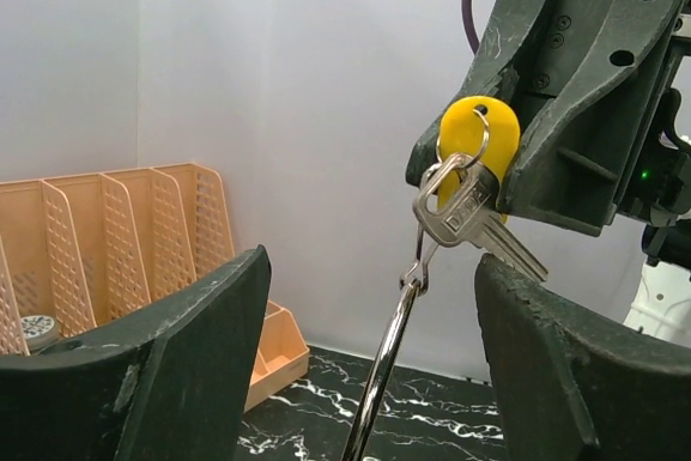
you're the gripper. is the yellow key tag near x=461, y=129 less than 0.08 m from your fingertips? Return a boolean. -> true
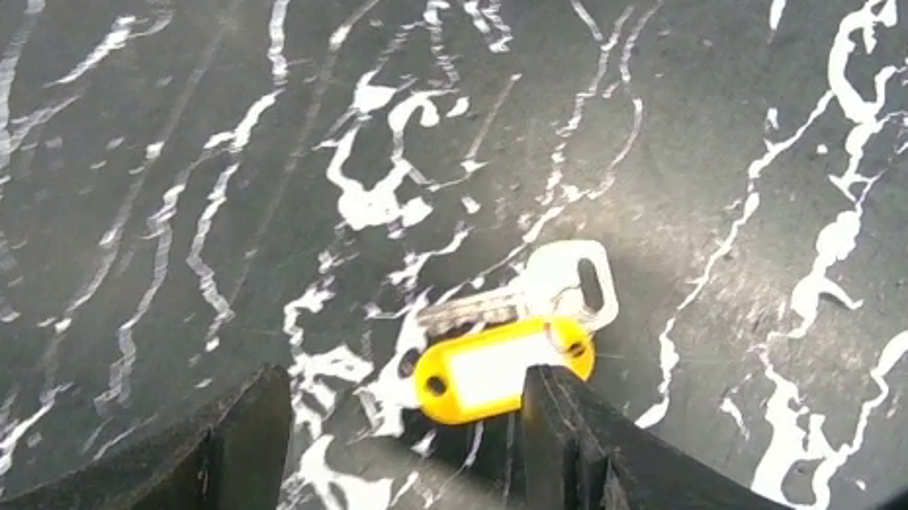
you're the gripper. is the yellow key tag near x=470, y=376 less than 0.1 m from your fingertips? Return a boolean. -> true
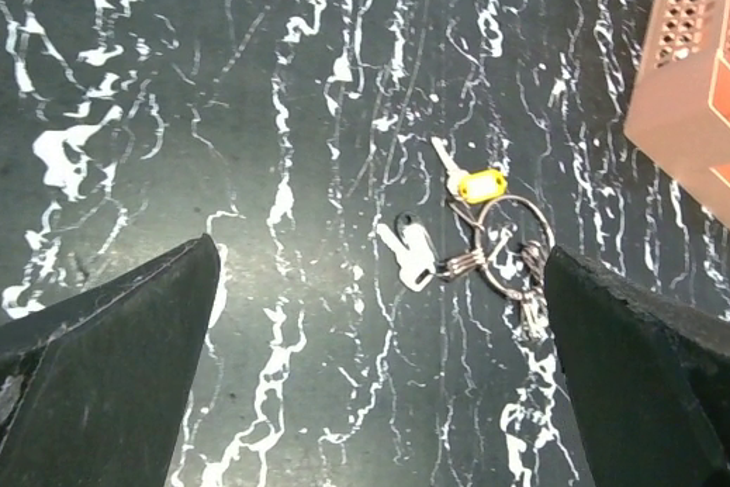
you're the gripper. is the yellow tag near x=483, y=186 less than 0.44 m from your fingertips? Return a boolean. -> true
